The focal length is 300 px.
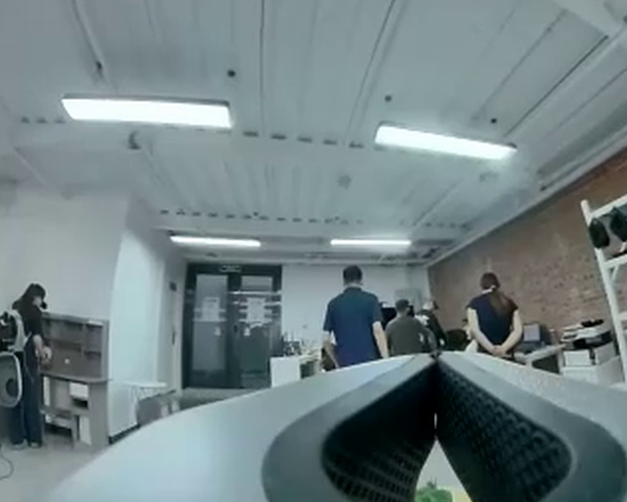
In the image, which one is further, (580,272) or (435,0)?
(580,272)

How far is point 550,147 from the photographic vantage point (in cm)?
238.8

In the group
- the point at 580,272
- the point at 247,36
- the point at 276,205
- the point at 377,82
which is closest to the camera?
the point at 247,36

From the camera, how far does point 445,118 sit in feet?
7.381

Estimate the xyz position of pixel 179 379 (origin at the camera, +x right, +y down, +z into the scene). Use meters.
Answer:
(-2.544, 2.344, 5.700)

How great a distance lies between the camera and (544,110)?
1.826 meters

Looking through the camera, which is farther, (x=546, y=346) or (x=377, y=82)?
(x=546, y=346)

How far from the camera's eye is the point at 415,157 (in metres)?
2.833

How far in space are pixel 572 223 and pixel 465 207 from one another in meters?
1.729

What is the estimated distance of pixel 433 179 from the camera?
10.834 feet

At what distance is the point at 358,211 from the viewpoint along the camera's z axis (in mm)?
4330

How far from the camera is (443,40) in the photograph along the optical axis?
60.15 inches

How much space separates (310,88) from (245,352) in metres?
5.002

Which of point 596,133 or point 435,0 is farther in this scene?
point 596,133

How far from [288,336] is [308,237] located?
6.104 feet

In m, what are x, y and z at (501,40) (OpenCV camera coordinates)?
(1.134, -1.407, 1.400)

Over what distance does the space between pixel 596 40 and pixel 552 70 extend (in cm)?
41.2

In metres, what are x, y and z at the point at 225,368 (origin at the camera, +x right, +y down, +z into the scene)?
(-1.708, 2.160, 5.875)

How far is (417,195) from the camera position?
3.728 m

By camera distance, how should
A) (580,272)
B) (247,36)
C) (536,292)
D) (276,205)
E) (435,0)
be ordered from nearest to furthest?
(435,0)
(247,36)
(580,272)
(536,292)
(276,205)

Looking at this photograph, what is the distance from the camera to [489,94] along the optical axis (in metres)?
1.884

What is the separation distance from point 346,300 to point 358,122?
1517mm

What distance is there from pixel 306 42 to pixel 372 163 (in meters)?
1.369
